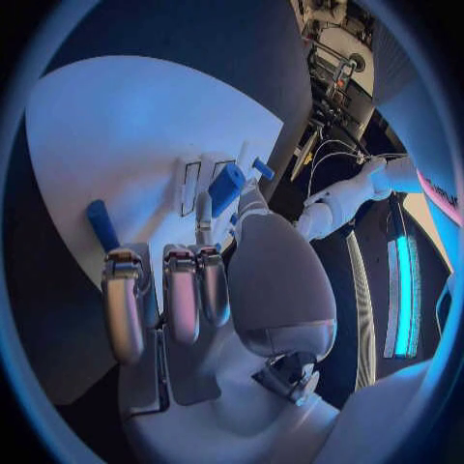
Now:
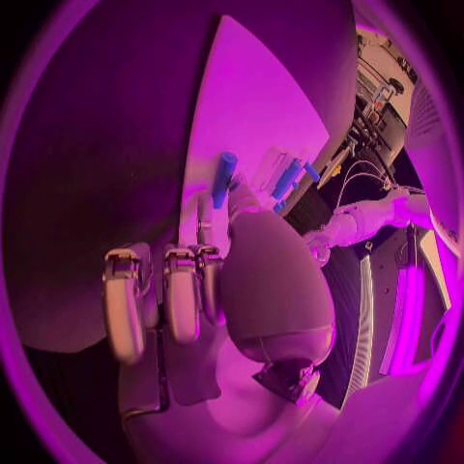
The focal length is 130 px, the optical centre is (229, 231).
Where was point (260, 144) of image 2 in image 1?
[152, 167]
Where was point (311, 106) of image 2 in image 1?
[231, 88]
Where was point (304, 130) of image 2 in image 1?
[233, 121]
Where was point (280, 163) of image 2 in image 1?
[198, 177]
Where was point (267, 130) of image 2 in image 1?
[153, 146]
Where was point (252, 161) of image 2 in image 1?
[153, 191]
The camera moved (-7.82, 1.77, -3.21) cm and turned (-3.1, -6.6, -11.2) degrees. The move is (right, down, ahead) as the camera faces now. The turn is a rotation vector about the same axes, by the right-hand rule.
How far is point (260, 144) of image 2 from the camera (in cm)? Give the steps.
Match in image 1: (152, 167)
Lens distortion: too large to triangulate
Depth ~ 12.9 cm
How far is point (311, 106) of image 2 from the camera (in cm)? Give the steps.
Match in image 1: (231, 88)
Lens distortion: too large to triangulate
Depth ~ 12.9 cm
